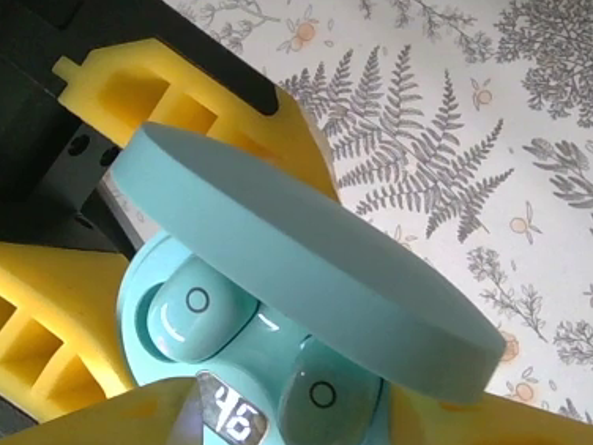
With the gripper at the image centre, which of its sides is less likely to bump the small teal earbud at pixel 197,310, left or right?
Right
Hooking the small teal earbud at pixel 197,310 and towing it leftward across the picture would take it which way, toward the centre or away from the centre?
Away from the centre
